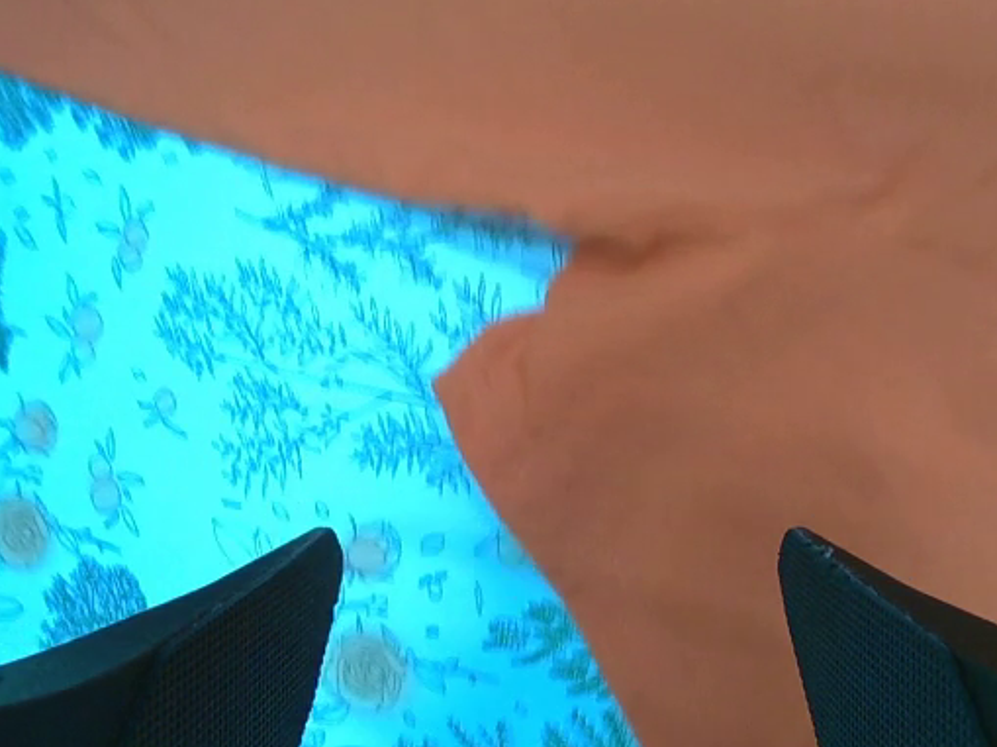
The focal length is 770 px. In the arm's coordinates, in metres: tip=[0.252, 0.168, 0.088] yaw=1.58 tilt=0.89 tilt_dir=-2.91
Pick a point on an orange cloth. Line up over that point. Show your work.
Orange cloth: pixel (870, 300)
Spot straight below the gripper: (626, 513)
Offset right in the picture ≈ 0.065 m
Offset up in the picture ≈ 0.057 m
Picture right, in the arm's axes = (cos(yaw), sin(yaw)) = (cos(1.58), sin(1.58)) = (-0.009, 1.000)
Picture up, in the arm's axes = (-sin(yaw), cos(yaw)) = (-1.000, -0.009)
Move = offset right × picture right + offset up × picture up = 0.065 × (-0.009, 1.000) + 0.057 × (-1.000, -0.009) = (-0.058, 0.064) m
Goal = tip + move = (0.252, 0.168) + (-0.058, 0.064) = (0.194, 0.232) m
Length of the move = √((-0.058)² + 0.064²) = 0.086 m
Lined up to begin with (within 0.02 m)? 0.086 ≥ 0.02, so no
